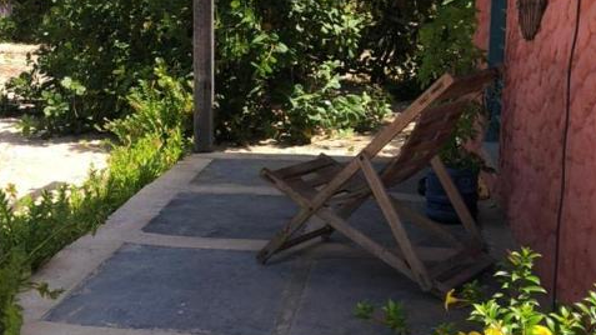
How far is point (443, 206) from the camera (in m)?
4.281
